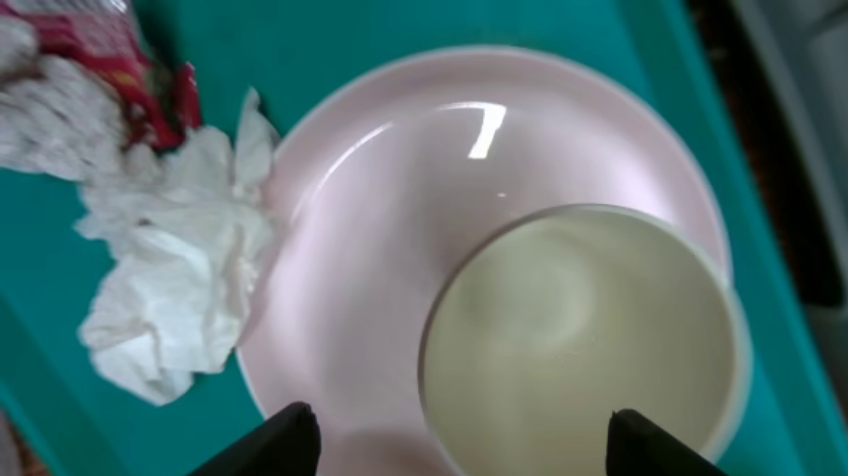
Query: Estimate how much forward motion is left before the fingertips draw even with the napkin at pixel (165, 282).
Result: 73 mm
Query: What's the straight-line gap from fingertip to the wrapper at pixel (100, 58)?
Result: 172 mm
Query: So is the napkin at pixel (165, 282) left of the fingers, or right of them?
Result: left
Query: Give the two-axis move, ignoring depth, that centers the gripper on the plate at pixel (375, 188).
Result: 35 mm to the left; 16 mm up
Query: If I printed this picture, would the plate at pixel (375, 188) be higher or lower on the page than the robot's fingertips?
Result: higher
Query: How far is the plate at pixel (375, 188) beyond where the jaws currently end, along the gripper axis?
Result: 107 mm
